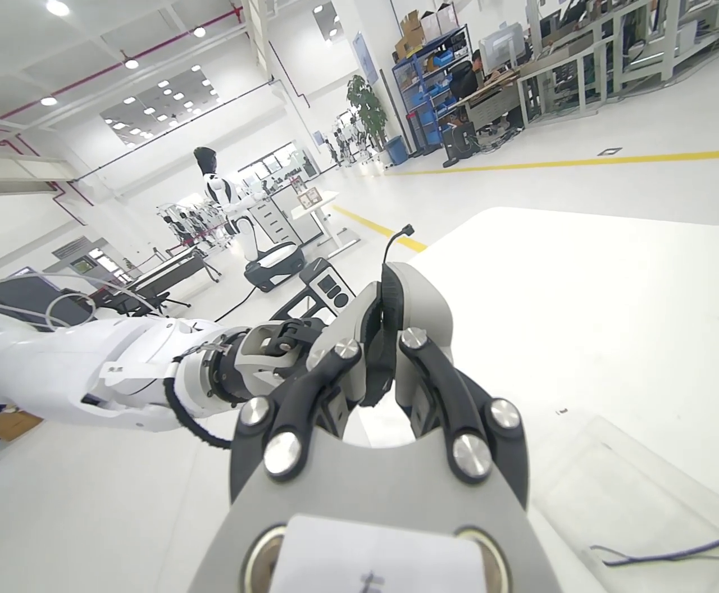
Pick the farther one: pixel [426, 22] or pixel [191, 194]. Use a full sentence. As for pixel [426, 22] and pixel [191, 194], the farther away is pixel [191, 194].
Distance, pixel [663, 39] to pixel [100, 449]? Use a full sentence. As the crow flies, pixel [663, 39] to pixel [100, 449] is 20.2ft.
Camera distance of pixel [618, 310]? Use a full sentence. The distance between the lens and pixel [618, 310] is 1.1ft.
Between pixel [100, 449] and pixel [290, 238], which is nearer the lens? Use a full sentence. From the camera's viewpoint, the closer of pixel [290, 238] and pixel [100, 449] is pixel [100, 449].
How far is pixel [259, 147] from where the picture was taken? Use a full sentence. Pixel [259, 147] has a depth from the camera of 18.5ft.
